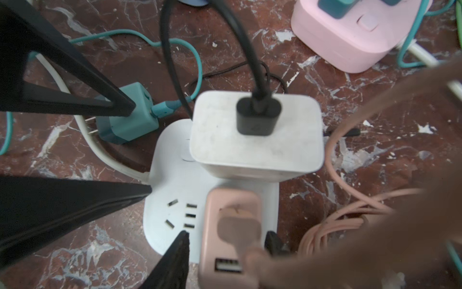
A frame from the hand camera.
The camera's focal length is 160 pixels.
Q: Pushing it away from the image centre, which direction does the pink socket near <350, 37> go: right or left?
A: right
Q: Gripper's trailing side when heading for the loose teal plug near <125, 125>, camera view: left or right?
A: right
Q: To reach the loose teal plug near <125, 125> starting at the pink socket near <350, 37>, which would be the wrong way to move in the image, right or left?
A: right
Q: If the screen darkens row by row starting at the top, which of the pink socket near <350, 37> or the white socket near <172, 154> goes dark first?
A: the pink socket
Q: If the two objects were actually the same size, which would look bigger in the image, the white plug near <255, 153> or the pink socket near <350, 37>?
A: the white plug
